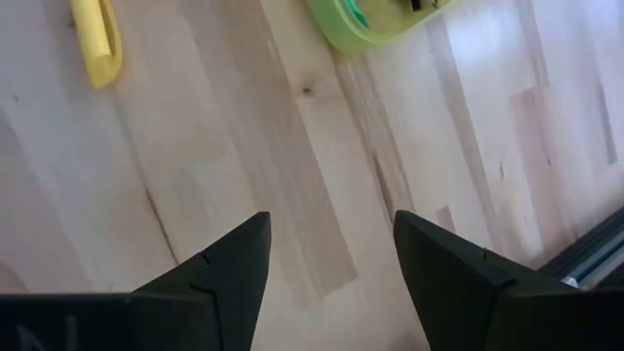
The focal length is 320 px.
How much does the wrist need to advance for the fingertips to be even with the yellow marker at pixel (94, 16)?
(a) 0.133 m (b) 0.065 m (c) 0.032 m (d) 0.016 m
b

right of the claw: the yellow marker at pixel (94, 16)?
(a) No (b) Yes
a

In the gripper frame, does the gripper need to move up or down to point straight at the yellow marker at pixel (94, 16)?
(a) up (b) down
a

